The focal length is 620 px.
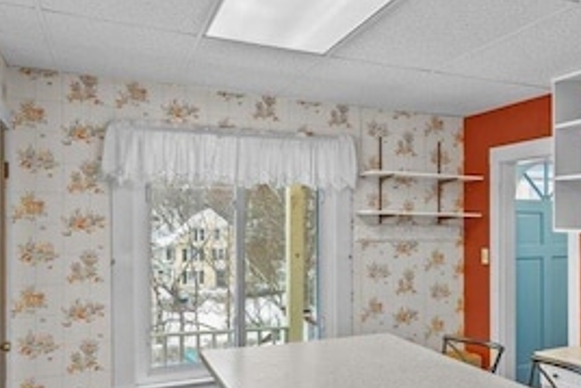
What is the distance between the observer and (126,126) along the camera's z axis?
4203 mm

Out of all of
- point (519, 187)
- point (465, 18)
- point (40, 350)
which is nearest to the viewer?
point (465, 18)

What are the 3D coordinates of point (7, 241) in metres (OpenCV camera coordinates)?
(-1.53, 0.30, 4.05)

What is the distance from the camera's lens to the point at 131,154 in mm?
4191

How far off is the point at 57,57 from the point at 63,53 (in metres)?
0.12

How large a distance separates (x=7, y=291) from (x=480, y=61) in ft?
9.76

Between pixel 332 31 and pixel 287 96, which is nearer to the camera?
pixel 332 31

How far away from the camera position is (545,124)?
3942 millimetres

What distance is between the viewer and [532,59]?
322 centimetres

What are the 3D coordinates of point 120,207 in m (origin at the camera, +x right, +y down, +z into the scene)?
(-0.98, 0.10, 4.23)

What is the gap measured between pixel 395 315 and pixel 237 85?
6.52 feet

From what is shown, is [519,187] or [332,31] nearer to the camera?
[332,31]

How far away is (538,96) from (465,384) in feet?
8.84

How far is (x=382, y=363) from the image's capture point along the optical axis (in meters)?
2.30

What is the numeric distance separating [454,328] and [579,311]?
4.47ft

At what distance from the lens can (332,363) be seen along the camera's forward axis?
7.69ft

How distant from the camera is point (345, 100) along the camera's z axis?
449cm

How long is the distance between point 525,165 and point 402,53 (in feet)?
7.13

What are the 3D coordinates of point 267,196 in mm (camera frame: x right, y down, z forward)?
(-119, 26, 4604)

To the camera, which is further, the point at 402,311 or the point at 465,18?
the point at 402,311

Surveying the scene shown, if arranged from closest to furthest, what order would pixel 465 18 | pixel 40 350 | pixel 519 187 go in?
1. pixel 465 18
2. pixel 40 350
3. pixel 519 187

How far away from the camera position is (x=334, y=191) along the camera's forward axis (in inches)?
180

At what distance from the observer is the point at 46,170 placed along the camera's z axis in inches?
164
